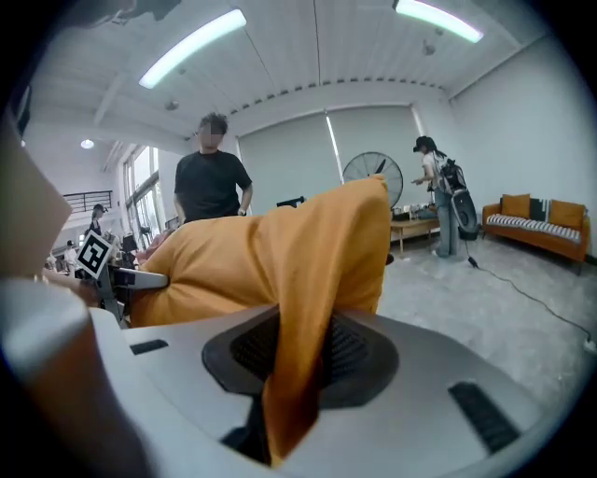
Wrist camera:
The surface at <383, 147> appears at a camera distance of 6.7 feet.
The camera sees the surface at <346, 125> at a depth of 6.7 feet.
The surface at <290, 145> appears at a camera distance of 7.4 feet.
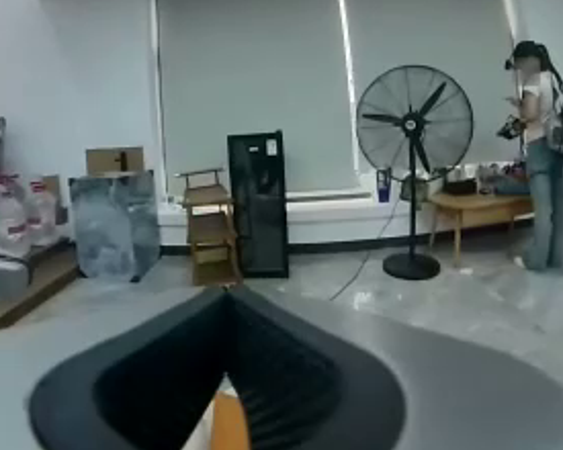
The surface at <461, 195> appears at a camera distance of 8.0 feet.
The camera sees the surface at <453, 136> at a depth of 6.1 feet.
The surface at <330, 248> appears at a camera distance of 9.0 feet.
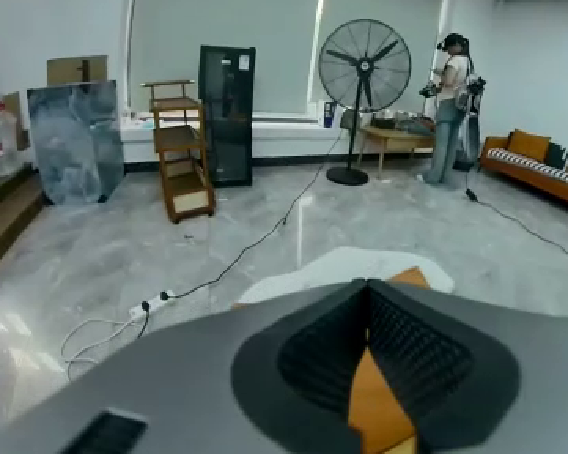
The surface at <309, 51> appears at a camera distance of 6.5 feet.
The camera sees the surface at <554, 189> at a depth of 4.9 feet.
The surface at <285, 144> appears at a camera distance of 7.6 feet.
